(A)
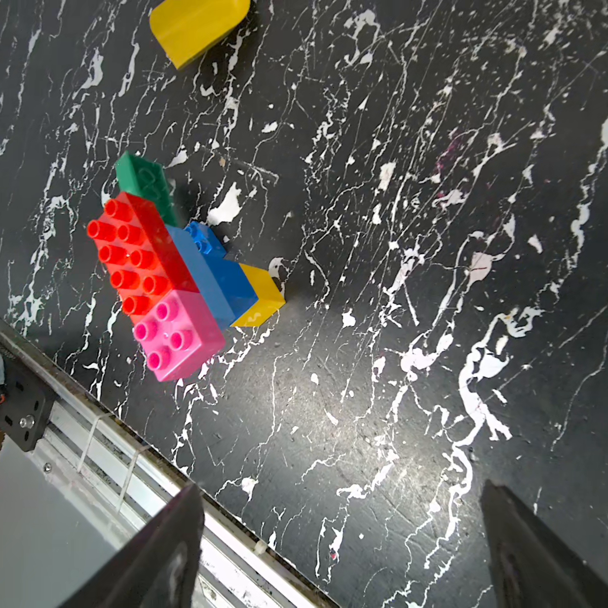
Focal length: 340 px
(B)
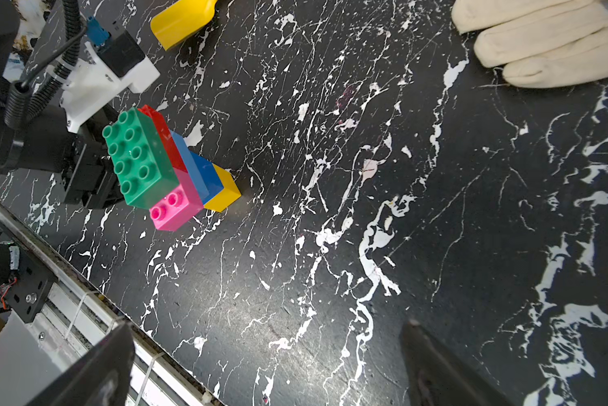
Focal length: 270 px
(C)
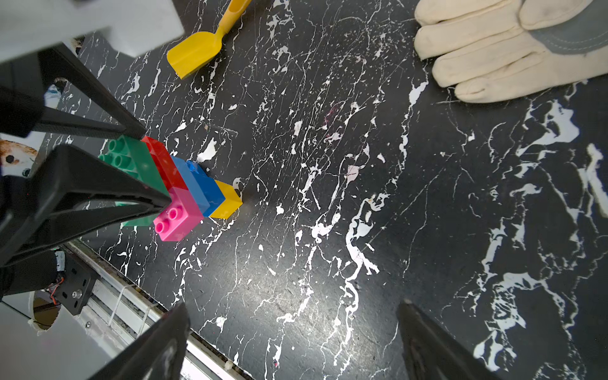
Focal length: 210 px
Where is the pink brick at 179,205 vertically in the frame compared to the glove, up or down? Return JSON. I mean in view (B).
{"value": "down"}

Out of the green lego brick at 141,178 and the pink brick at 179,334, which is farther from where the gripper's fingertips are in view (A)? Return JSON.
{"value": "green lego brick"}

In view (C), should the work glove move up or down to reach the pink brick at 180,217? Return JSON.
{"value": "down"}

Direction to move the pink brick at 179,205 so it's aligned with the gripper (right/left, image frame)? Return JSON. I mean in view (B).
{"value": "right"}

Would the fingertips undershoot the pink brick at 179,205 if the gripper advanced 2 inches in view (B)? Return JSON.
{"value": true}

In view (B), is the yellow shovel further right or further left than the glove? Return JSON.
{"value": "left"}

